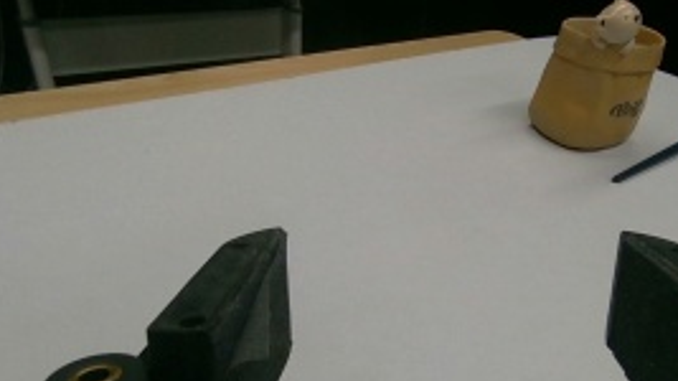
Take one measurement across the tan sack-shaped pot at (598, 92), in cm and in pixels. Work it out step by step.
Real size ~ 7.5 cm
Opposite edges: (549, 60), (646, 99)
Apparent size = sqrt((646 - 549)**2 + (99 - 60)**2) = 105 px
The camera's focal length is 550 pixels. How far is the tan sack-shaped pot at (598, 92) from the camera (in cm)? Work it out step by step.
Depth = focal length * real size / apparent size = 550 * 7.5 / 105 = 39.3 cm
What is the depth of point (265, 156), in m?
0.35
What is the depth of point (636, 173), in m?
0.39
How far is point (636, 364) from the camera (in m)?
0.09
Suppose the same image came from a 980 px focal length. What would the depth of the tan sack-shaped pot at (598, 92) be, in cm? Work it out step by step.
Depth = focal length * real size / apparent size = 980 * 7.5 / 105 = 70.0 cm
